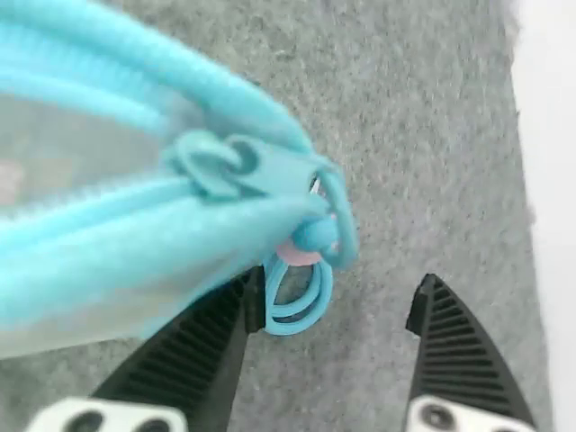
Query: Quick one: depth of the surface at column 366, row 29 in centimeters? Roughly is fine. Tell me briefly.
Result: I'd say 22cm.
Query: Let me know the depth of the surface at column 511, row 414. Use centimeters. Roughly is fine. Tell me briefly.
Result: 8cm, roughly.
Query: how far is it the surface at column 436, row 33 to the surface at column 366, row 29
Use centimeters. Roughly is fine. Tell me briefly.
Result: The distance is about 6cm.
